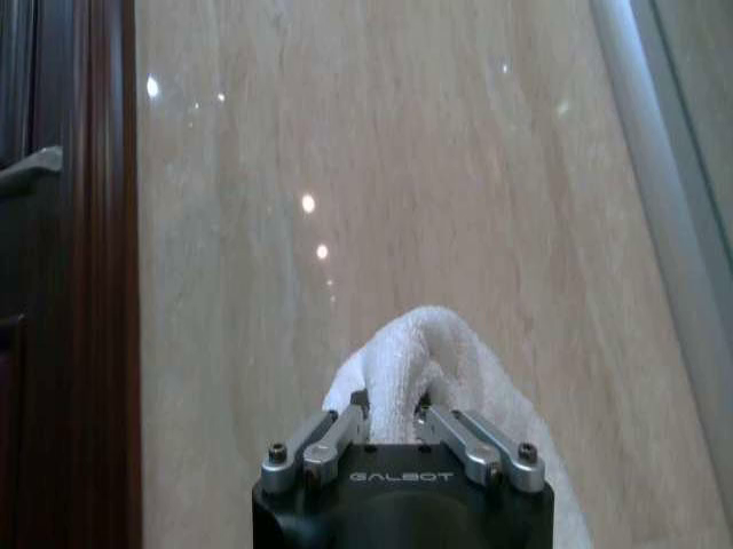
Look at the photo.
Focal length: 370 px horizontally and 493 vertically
**I'd like the distance from the camera to point (x=643, y=463). Answer in millimetres. Reply in plain English.**
Point (x=643, y=463) appears at a camera distance of 309 mm.

**Compute the depth of point (x=348, y=30) in camera coordinates. Answer in millimetres. Reply in plain English.**
Point (x=348, y=30) sits 391 mm from the camera.

**Can you estimate how far point (x=644, y=265) is from point (x=21, y=304)? Answer in millimetres. Reply in plain English.**
As the crow flies, point (x=21, y=304) to point (x=644, y=265) is 663 mm.

**Tell me the distance between point (x=103, y=316) and point (x=348, y=30). Answer in millimetres. Reply in plain English.**
A straight line from point (x=103, y=316) to point (x=348, y=30) would be 309 mm long.

**Find the depth of point (x=103, y=316). Answer in millimetres. Reply in plain English.**
Point (x=103, y=316) has a depth from the camera of 307 mm.

**Which is nearest the camera out of point (x=21, y=304) and point (x=172, y=231)? Reply in plain English.**
In the depth comparison of point (x=21, y=304) and point (x=172, y=231), the closer one is point (x=172, y=231).

**What's the distance from my viewpoint to point (x=644, y=265)? Answer in millimetres. Reply in plain English.**
From where the picture was taken, point (x=644, y=265) is about 343 mm away.

